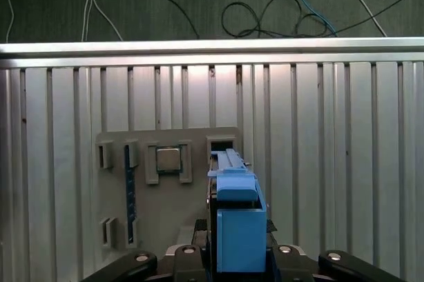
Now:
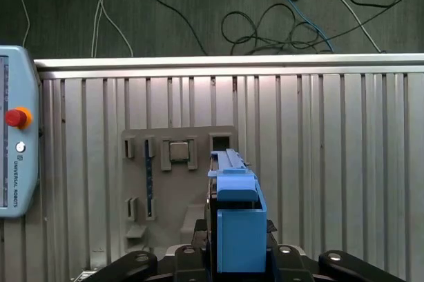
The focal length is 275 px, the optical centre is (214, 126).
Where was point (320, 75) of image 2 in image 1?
[346, 64]
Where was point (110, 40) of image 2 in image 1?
[101, 33]
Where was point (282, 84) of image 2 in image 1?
[298, 75]
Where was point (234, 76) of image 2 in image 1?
[238, 65]
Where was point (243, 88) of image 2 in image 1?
[250, 80]
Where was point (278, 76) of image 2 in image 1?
[294, 64]
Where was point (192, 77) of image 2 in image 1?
[185, 66]
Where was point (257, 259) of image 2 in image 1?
on the gripper
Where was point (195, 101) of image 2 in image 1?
[190, 96]
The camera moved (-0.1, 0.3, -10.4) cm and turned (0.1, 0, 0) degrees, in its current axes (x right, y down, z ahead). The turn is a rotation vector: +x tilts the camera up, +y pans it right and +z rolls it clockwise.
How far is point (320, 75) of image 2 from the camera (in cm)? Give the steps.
Same point in image 1: (346, 64)
Lens distortion: small
Corrected for the turn = (346, 64) rotated by (-0.1, 0, 0) degrees = (346, 65)
Parallax in x = 346 - 320 = 26 px
Pixels from centre = 346 - 214 = 132 px
Depth = (focal length * move right - pixels from centre * move ahead) / parallax = (275 * (-0.1) - 132 * (-10.4)) / 26 = (-27.5 - (-1372.8)) / 26 = 1345.3 / 26 = 51.7 cm
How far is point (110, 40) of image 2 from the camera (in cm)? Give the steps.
Same point in image 1: (101, 33)
Lens distortion: small
Corrected for the turn = (101, 33) rotated by (-0.1, 0, 0) degrees = (101, 34)
Parallax in x = 101 - 110 = -9 px, too small to triangulate
Depth by eye: about 134.3 cm
